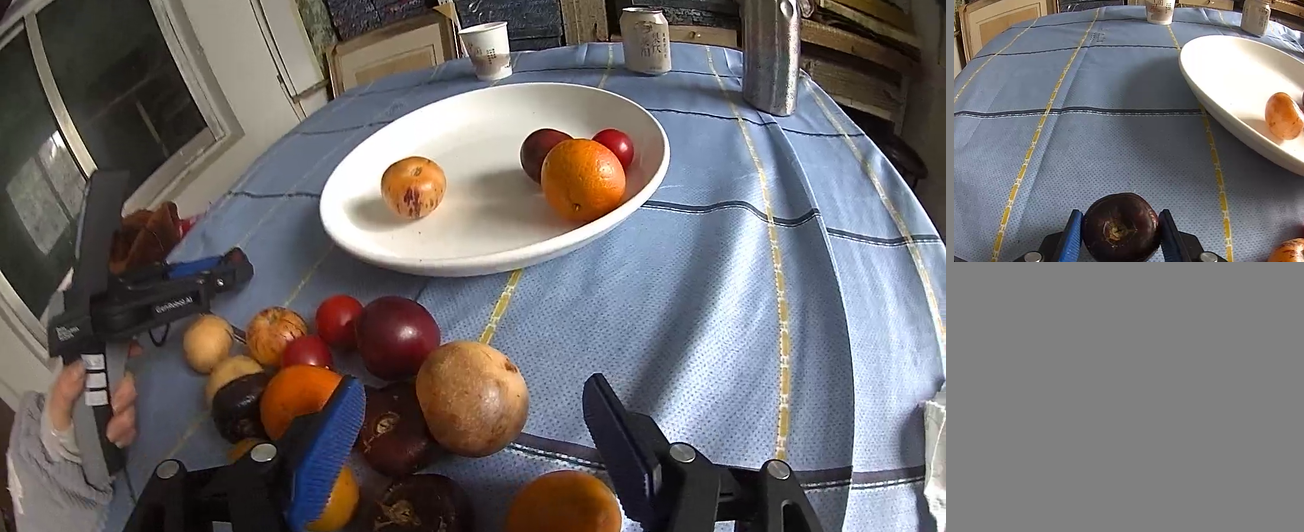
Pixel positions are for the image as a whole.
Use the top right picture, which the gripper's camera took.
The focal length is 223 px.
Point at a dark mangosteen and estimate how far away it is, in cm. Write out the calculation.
Position in the image: (1120, 232)
Edges: (1094, 258), (1148, 203)
Size in the image = sqrt((1148 - 1094)^2 + (258 - 203)^2) = 77 px
Real size ≈ 4.0 cm
Distance = focal length * real size / size in the image = 223 * 4.0 / 77 = 11.6 cm
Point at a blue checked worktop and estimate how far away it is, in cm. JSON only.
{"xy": [1058, 140], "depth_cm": 19.1}
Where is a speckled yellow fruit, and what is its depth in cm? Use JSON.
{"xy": [1284, 116], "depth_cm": 14.7}
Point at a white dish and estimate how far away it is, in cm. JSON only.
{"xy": [1232, 67], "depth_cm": 25.0}
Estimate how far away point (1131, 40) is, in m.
0.33
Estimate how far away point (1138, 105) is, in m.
0.21
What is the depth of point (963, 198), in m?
0.15
